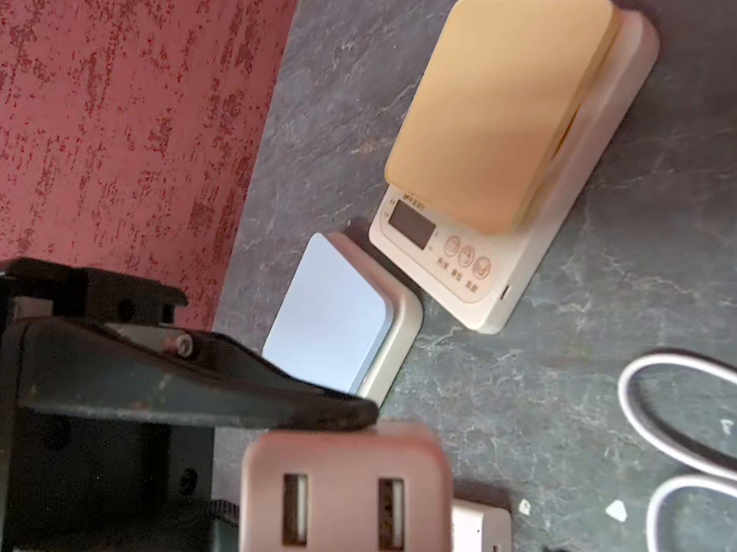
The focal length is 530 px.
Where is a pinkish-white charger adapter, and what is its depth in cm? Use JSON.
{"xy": [347, 497], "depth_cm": 9.6}
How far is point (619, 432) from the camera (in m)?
0.249
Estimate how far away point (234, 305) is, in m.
0.636
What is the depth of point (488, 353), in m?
0.320
